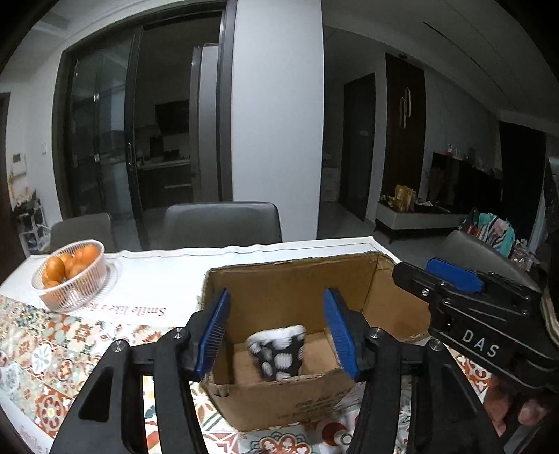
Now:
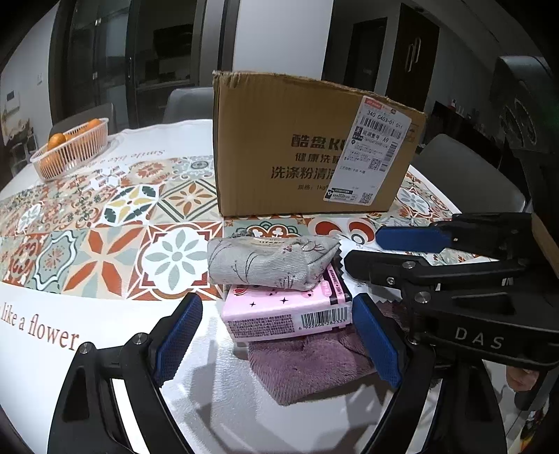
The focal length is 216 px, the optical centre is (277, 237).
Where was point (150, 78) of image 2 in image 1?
[155, 154]
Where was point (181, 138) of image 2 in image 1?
[181, 286]
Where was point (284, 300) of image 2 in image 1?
out of view
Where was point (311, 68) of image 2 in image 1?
[310, 151]
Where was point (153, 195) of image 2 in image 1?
hidden
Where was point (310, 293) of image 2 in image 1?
out of view
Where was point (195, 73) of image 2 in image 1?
[195, 161]
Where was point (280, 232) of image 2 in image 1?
[290, 443]
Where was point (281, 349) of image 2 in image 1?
out of view
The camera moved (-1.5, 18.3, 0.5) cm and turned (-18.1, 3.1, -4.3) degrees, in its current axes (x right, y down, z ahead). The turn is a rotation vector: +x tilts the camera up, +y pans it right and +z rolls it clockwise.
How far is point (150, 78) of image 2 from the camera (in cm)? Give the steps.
In image 1: (155, 154)
Lens distortion: too large to triangulate
Estimated depth ≈ 233.2 cm
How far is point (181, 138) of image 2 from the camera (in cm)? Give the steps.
In image 1: (181, 286)
Lens distortion: too large to triangulate
Estimated depth ≈ 42.5 cm
